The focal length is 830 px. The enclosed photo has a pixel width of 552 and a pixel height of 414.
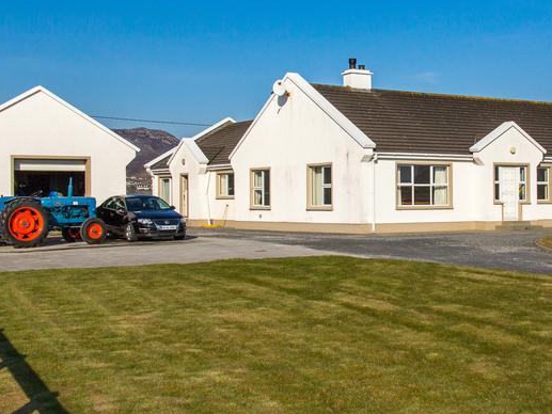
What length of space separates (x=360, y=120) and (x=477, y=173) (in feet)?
17.2

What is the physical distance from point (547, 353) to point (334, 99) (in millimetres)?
26325

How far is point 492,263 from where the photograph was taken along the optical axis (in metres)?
17.4

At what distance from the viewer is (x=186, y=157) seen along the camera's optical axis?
44684 millimetres

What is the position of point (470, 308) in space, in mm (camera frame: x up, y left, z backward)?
(-1375, -2606, -10995)

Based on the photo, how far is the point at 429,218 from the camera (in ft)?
105

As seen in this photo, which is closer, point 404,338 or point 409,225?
point 404,338

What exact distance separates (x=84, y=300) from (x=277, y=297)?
2.86m

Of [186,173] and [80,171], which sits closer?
[80,171]

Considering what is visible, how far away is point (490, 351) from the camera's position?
8517mm

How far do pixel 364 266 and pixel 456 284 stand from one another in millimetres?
3080

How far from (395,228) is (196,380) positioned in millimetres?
23877

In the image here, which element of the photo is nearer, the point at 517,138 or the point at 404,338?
the point at 404,338

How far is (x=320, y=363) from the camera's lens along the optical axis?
838 centimetres

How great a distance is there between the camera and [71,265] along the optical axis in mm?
18965

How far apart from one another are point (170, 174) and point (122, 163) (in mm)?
15946

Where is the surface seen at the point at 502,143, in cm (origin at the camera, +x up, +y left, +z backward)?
(259, -923, -3313)

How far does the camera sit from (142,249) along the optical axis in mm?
23666

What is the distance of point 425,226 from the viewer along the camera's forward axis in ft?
104

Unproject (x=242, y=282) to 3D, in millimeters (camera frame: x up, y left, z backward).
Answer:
(-1303, 556, -14662)

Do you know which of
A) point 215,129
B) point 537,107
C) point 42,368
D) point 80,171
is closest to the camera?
point 42,368

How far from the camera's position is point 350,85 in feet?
121

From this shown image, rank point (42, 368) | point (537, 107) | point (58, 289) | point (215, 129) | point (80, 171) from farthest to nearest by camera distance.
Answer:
point (215, 129) → point (537, 107) → point (80, 171) → point (58, 289) → point (42, 368)
